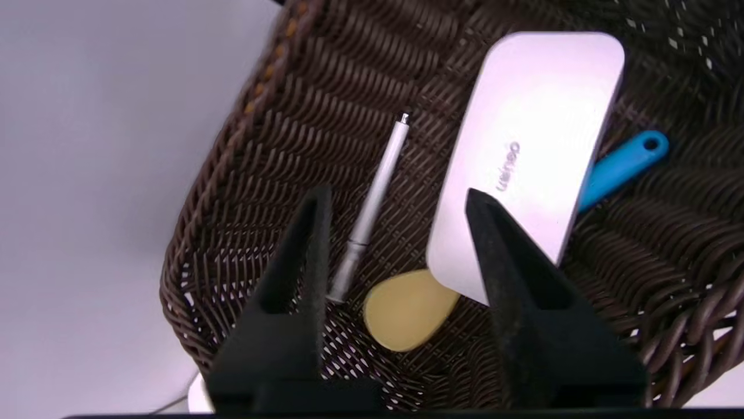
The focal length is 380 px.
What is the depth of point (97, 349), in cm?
25.3
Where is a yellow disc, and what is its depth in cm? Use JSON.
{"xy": [407, 309], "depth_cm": 21.8}
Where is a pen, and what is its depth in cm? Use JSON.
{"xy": [372, 204], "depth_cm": 25.5}
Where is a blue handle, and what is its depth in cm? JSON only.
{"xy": [625, 166], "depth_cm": 17.1}
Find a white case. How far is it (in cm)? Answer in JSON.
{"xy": [529, 152], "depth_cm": 16.5}
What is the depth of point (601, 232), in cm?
18.2
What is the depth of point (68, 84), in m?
0.136
